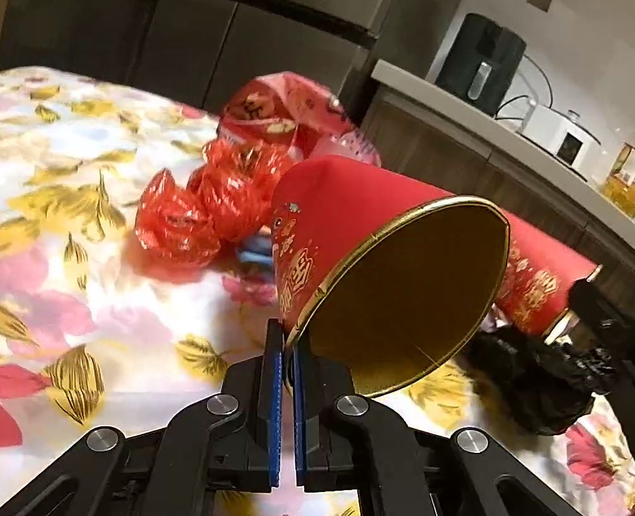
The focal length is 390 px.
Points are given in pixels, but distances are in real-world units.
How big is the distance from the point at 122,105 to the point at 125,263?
25.9cm

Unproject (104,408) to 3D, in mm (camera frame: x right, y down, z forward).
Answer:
(-69, 51, 106)

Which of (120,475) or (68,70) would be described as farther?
(68,70)

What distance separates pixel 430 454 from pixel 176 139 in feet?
1.093

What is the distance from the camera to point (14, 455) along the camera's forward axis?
0.077 m

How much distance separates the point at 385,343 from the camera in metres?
0.142

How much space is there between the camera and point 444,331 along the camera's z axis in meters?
0.132

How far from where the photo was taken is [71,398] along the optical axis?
0.100m

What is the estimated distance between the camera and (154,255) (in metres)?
0.176

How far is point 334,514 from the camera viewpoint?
0.126 meters

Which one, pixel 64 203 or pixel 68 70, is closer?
pixel 64 203

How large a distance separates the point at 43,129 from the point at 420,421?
1.085 feet

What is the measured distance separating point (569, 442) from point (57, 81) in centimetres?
60.8

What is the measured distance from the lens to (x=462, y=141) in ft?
2.698

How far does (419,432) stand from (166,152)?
291 millimetres

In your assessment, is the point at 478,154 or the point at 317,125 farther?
the point at 478,154

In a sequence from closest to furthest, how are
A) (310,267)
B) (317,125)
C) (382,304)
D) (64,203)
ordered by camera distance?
(310,267) < (382,304) < (64,203) < (317,125)

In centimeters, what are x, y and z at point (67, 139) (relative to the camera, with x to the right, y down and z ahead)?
(-19.2, -9.0, 24.1)

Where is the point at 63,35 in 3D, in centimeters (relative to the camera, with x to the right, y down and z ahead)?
(-73.1, -64.2, 79.7)

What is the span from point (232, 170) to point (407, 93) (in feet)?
2.495

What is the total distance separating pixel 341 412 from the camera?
78mm

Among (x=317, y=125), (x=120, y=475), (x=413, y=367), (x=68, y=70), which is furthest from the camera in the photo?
(x=68, y=70)

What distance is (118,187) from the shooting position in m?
0.222
